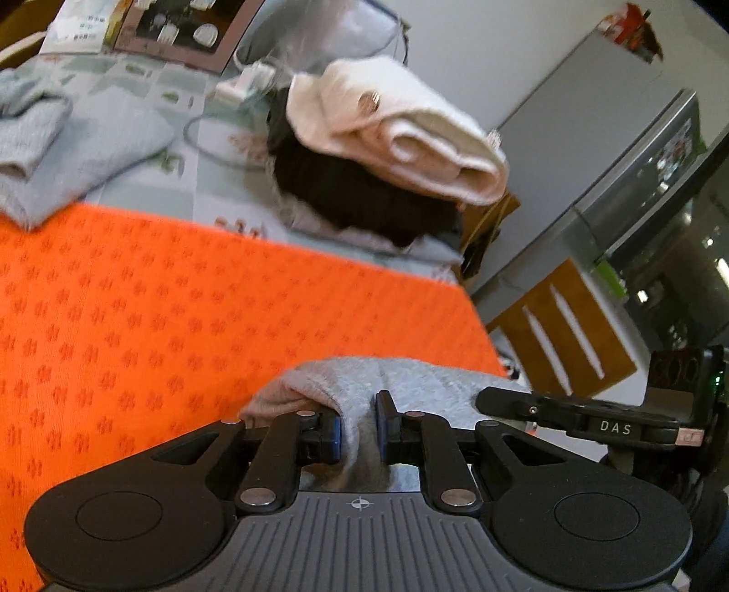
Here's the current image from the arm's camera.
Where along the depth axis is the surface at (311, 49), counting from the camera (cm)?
approximately 50.4 cm
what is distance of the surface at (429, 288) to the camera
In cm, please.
approximately 46.3 cm
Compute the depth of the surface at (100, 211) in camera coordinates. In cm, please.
approximately 21.8 cm
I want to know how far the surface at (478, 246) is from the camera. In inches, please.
approximately 37.3 in
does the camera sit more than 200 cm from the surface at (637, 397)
no
